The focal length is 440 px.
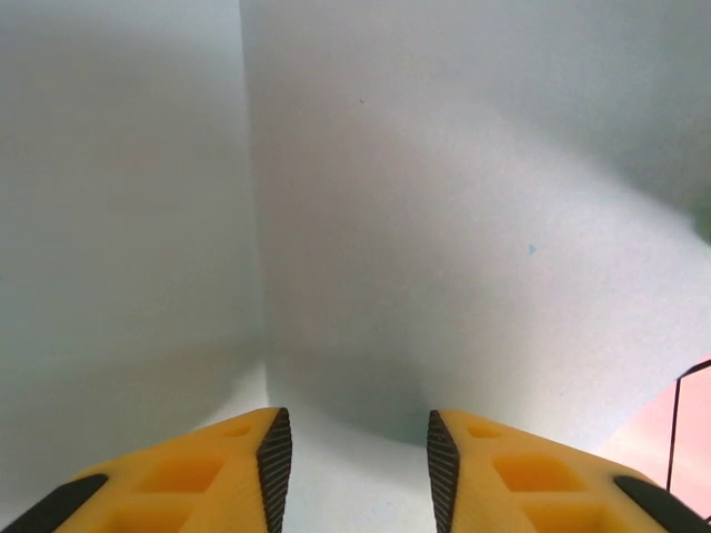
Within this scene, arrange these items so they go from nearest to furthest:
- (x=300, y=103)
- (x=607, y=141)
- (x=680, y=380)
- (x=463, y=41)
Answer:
(x=300, y=103), (x=463, y=41), (x=607, y=141), (x=680, y=380)

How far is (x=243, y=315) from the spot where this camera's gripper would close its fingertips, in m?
0.039

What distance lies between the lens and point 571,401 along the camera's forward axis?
0.578 ft

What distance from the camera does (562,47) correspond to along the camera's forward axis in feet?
0.486

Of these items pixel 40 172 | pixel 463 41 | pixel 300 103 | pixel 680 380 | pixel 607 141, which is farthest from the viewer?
pixel 680 380

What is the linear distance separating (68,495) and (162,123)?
0.232ft

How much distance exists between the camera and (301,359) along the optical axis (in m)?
0.116

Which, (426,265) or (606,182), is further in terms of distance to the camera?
(606,182)

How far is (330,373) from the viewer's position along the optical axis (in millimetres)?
121

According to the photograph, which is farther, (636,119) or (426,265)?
(636,119)

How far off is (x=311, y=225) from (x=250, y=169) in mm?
21

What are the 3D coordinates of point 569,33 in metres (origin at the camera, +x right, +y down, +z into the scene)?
(0.074, -0.081, 0.149)

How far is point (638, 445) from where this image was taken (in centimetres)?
20.7

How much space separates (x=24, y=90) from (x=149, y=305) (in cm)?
4.7

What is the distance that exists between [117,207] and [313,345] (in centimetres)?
5.8

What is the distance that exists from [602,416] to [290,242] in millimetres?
163

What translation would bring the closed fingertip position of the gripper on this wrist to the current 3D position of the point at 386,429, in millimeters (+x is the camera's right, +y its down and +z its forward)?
(8, 14, 39)

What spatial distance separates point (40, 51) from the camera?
0.268ft

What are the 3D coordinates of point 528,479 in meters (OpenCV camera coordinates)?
(0.029, 0.035, 0.072)

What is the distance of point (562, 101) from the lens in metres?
0.152

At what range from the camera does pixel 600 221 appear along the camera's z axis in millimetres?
171

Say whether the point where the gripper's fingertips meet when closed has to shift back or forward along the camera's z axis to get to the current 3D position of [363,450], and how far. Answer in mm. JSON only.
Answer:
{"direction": "forward", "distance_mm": 36}

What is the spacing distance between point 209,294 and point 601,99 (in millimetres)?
155

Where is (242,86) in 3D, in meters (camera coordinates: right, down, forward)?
(-0.025, -0.042, 0.100)

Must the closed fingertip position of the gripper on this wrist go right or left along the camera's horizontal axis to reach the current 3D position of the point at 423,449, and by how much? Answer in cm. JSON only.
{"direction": "right", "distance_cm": 2.1}

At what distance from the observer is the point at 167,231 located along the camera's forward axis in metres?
0.096

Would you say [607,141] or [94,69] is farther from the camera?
[607,141]
